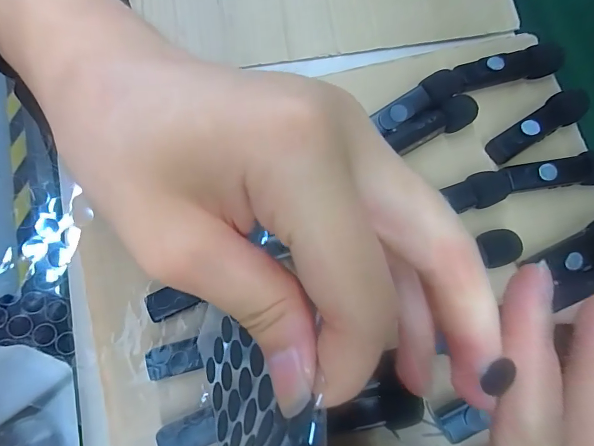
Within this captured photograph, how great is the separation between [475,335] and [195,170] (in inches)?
2.85

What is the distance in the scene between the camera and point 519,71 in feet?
0.78

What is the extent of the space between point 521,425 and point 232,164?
0.09 metres

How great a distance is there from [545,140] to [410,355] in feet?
0.62

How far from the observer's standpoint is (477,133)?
23.3 centimetres

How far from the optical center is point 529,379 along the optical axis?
9.2 cm

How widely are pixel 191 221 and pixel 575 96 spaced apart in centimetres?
24.5

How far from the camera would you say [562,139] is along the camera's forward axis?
0.767 feet

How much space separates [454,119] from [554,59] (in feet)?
0.25

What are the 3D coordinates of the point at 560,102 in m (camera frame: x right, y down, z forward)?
(0.155, -0.071, 0.226)

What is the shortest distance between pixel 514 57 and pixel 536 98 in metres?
0.03

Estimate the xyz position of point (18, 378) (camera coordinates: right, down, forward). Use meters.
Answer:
(-0.228, 0.127, 0.314)

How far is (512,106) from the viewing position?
0.788 feet

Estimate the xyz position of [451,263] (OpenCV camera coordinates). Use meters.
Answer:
(0.034, 0.009, 0.085)

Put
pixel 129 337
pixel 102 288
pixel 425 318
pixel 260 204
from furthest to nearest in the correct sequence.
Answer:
1. pixel 102 288
2. pixel 129 337
3. pixel 425 318
4. pixel 260 204

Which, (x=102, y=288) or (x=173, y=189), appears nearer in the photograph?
(x=173, y=189)

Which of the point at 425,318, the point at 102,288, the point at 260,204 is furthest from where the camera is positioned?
the point at 102,288

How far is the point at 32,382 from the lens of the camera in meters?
0.31

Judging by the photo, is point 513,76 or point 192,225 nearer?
point 192,225

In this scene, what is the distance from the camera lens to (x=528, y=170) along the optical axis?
217mm

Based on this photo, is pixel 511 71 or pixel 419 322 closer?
pixel 419 322

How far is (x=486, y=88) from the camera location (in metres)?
0.24

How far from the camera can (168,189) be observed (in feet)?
0.25
